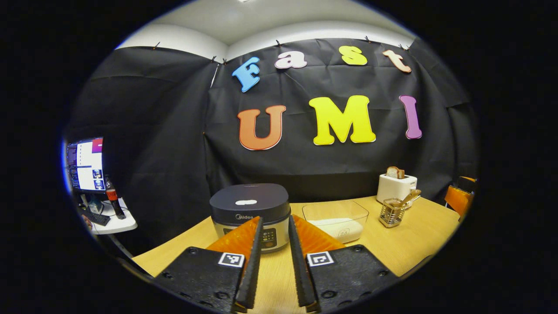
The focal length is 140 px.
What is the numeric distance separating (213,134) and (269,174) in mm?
478

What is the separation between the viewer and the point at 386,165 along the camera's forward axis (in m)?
0.566

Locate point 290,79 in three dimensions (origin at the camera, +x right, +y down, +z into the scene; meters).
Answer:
(0.078, -0.543, 0.708)

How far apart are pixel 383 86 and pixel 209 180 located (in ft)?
4.260

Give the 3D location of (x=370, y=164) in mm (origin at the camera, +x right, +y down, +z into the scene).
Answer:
(479, 38, 599)

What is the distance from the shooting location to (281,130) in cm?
74.0

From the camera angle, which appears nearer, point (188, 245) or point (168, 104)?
point (188, 245)

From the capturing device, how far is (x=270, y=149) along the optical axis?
2.477 feet

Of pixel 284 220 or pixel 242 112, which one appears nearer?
pixel 284 220

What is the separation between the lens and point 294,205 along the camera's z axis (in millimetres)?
687

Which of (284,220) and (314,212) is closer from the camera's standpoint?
(284,220)

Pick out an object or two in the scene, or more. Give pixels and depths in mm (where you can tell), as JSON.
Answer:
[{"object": "rice cooker", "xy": [249, 203], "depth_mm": 290}, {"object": "toaster", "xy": [396, 186]}, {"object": "chopstick holder", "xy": [391, 214]}, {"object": "wooden spoon", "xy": [409, 197]}, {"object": "clear rice container", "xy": [335, 218]}]

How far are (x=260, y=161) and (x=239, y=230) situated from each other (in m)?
0.665

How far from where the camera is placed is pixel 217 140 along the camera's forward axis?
2.708 feet

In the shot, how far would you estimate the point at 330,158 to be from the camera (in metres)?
0.670

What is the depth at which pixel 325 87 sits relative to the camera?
63.5 centimetres

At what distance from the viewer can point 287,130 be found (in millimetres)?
733

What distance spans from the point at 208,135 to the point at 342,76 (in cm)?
94.8
